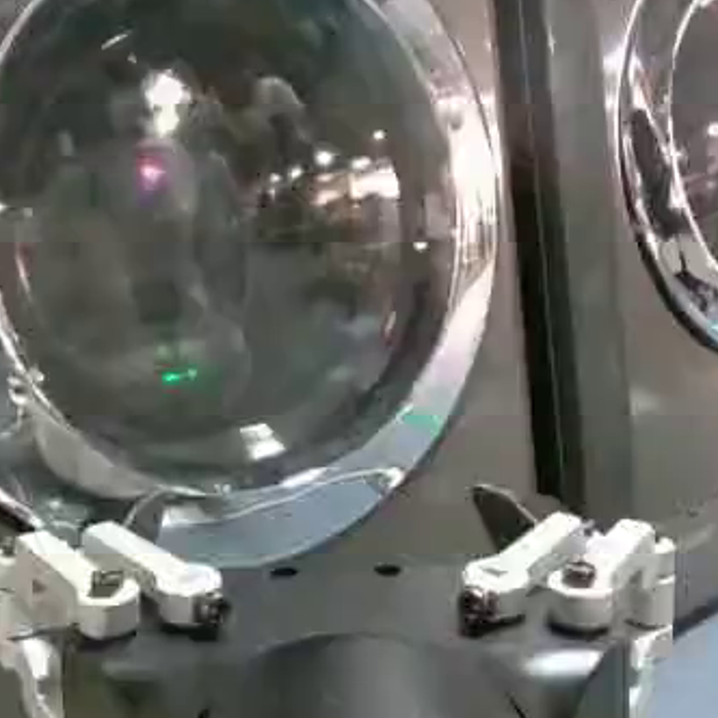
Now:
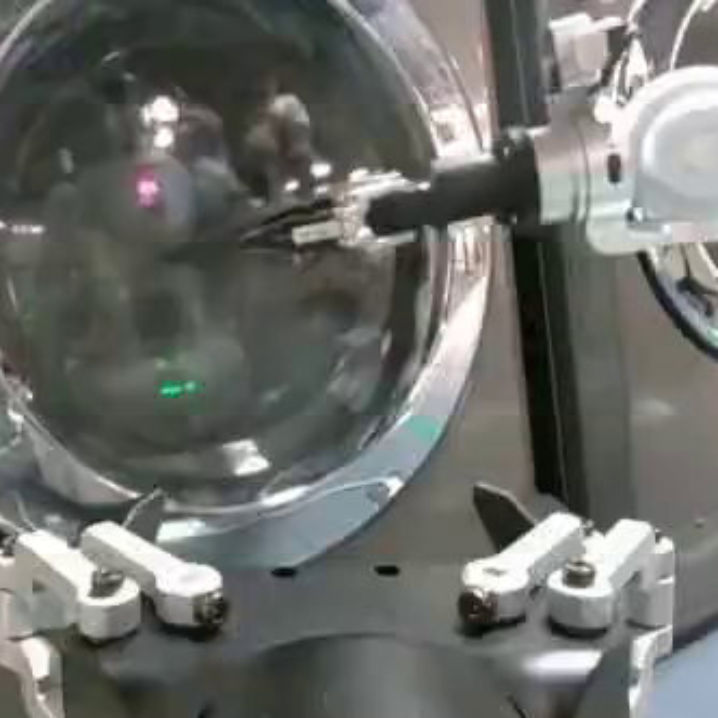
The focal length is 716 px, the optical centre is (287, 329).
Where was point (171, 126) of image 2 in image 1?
[174, 110]
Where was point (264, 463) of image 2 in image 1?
[274, 449]
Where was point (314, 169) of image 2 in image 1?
[318, 157]
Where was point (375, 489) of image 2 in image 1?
[377, 480]
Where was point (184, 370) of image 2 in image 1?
[187, 357]
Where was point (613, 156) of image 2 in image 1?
moved
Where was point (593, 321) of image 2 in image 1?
[594, 311]
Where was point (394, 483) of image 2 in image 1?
[396, 474]
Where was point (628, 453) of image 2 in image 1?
[626, 442]
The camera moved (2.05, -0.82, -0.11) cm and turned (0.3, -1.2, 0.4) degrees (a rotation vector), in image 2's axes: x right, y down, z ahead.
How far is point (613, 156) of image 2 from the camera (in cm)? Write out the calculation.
In image 1: it moved, so can't triangulate
Depth by eye ≈ 45.4 cm
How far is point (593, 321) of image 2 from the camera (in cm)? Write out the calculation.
In image 1: (594, 311)
Lens distortion: small
Without the rotation = (594, 311) rotated by (-0.3, 1.2, -0.4) degrees = (612, 312)
Shift in x = 612 − 593 = 19 px
Pixels from centre = 612 − 287 = 325 px
Depth = (focal length × move right − pixels from centre × move ahead) / shift = (716 × 2.05 − 325 × (-0.11)) / 19 = (1467.8 − (-35.75)) / 19 = 1503.55 / 19 = 79.1 cm
